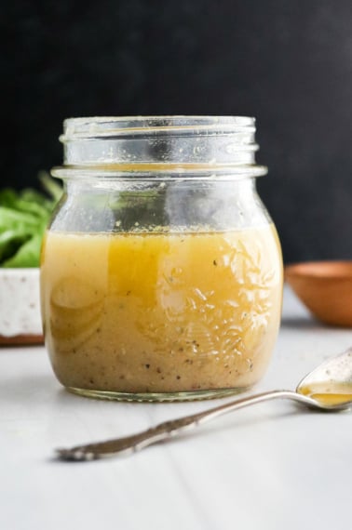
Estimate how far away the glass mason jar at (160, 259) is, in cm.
52.9
